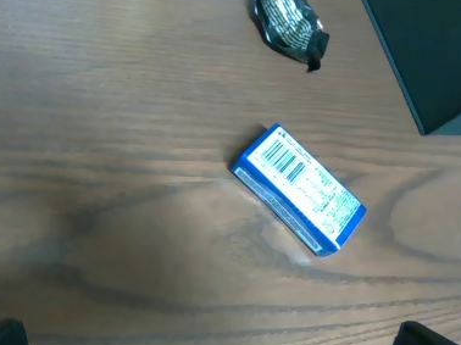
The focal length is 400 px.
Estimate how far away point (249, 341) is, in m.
0.206
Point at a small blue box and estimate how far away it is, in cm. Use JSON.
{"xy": [298, 190], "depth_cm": 22.4}
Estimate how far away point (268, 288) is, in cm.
22.1
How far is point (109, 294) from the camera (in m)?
0.193
